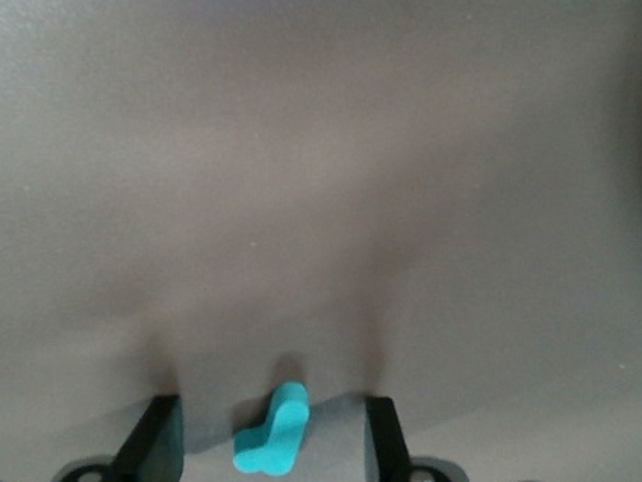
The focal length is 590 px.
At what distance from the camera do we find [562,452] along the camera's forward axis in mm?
176

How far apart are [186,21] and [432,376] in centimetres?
10.7

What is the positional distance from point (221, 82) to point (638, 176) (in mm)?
100

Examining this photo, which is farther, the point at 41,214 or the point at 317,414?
the point at 317,414

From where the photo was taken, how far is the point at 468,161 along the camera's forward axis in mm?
134

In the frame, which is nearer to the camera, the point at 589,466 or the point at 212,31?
the point at 212,31

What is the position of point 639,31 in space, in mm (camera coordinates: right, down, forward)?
(69, -46, 125)

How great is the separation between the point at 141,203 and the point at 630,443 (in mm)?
156

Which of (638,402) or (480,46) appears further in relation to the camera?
(638,402)

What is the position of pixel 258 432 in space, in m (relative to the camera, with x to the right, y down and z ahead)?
(-0.017, 0.050, 0.156)

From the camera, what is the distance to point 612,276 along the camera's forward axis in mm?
151

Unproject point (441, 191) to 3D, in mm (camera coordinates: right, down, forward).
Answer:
(28, -12, 137)

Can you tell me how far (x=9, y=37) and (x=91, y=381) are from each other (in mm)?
83

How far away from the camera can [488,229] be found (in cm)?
14.2

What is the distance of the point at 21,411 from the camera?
150mm

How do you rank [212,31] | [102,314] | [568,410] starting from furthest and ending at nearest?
[568,410], [102,314], [212,31]

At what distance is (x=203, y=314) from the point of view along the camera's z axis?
0.471 ft

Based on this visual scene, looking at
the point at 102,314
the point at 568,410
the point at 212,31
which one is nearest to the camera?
the point at 212,31

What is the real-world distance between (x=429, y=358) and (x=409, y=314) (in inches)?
0.59

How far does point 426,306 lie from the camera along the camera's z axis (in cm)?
15.0

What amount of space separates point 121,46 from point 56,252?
0.049 m

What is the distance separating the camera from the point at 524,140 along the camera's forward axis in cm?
13.3

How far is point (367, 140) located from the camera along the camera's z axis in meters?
0.130
